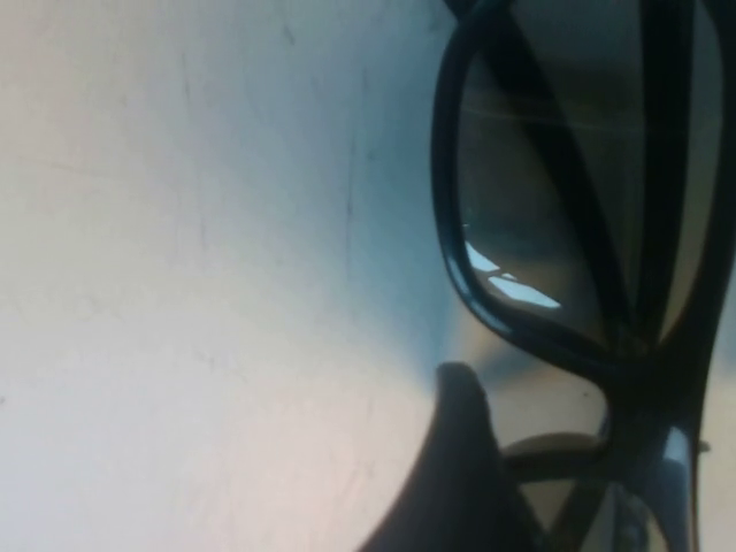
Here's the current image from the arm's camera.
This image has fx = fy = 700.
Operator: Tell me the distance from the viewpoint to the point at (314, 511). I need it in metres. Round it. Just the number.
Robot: 0.15
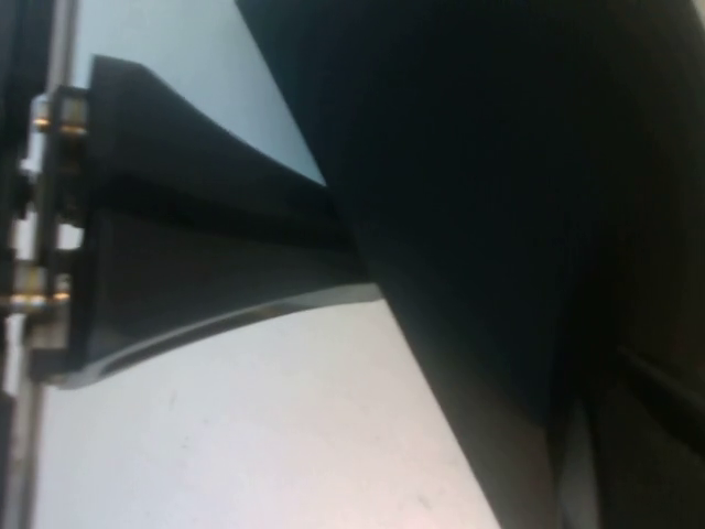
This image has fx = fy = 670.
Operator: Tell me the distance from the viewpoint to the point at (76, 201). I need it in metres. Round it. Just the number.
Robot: 0.13
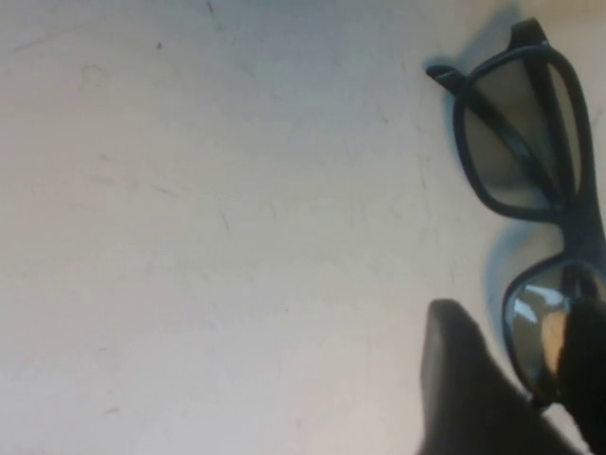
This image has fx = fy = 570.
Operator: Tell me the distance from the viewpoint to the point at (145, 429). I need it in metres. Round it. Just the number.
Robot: 0.25
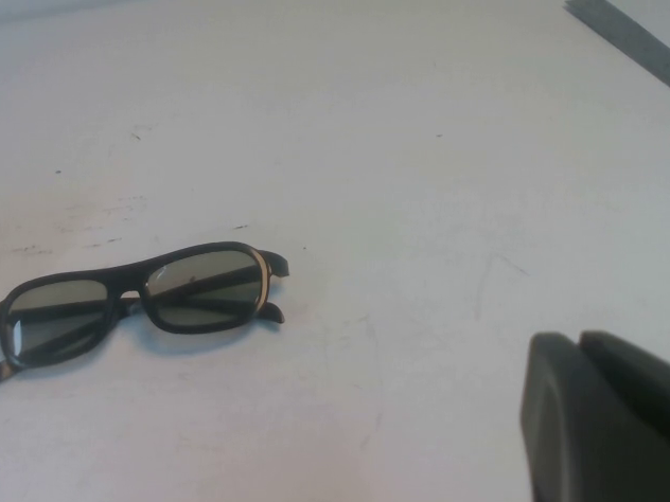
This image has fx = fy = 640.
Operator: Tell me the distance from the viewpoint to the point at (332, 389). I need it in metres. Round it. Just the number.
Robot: 0.29
